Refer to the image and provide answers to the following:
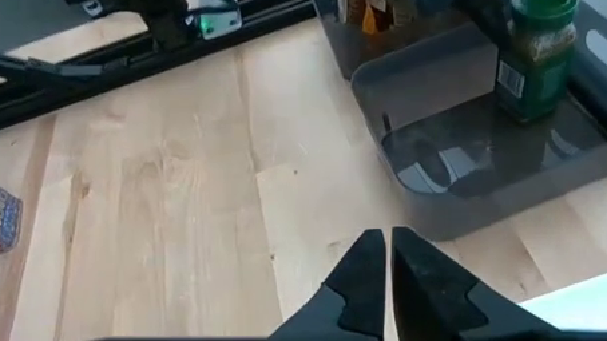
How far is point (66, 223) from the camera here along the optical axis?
45.1 centimetres

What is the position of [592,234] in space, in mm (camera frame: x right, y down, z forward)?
(211, 47, 295)

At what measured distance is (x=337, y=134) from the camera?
0.422 meters

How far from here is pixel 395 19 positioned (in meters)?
0.417

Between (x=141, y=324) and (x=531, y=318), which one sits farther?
(x=141, y=324)

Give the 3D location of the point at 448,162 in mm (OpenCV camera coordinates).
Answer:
(127, -7, 367)

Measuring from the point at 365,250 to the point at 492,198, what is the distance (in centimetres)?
24.1

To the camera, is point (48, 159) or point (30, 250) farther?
point (48, 159)

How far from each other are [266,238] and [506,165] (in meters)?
0.212

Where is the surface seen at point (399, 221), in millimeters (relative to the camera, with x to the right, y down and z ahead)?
(78, 41, 348)

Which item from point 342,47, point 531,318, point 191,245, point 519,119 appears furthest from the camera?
point 342,47

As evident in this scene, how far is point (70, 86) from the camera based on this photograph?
552 millimetres

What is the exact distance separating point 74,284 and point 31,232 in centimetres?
9.6

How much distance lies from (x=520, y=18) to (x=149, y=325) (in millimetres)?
369

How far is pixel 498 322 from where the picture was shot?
59mm

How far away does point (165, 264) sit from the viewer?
1.275 ft

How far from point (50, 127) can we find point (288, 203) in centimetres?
35.2

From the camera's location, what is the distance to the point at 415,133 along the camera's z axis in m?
0.396

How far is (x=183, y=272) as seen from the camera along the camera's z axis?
0.378 meters

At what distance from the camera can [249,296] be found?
0.348 m

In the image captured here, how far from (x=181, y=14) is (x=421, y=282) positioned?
0.526 m

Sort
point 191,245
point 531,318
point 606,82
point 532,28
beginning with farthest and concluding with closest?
point 191,245 → point 606,82 → point 532,28 → point 531,318

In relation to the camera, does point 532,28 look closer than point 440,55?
Yes
